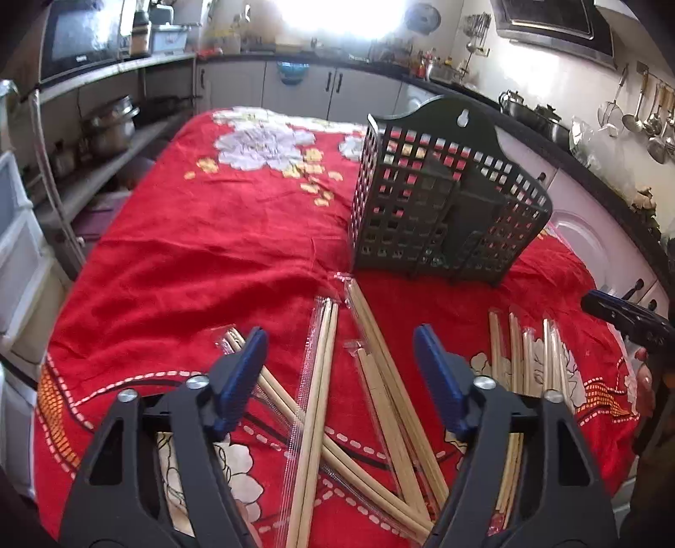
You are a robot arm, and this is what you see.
How far is the point at 294,188 from where the picture was taken in centimetres? Answer: 30.4
Which is farther out, the point at 476,332 or the point at 446,417? Answer: point at 476,332
Would you say the point at 306,244 sits under 40 cm away from the camera? Answer yes or no. Answer: yes
Roughly how far is the point at 446,417 from the point at 269,153 in the actual scene in centimetres? Answer: 39.0
